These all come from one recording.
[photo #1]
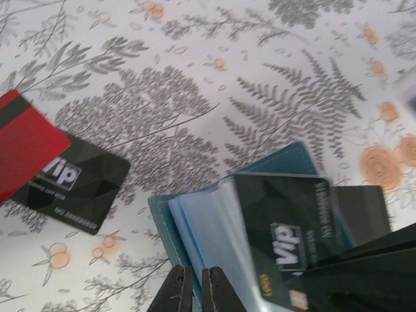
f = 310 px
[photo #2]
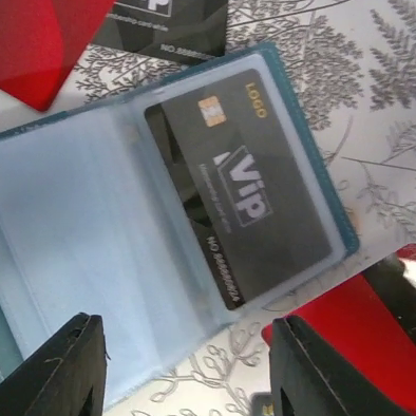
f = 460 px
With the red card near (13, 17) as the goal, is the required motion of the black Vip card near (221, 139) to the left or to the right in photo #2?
Left.
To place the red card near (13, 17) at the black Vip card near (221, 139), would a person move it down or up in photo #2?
Down.
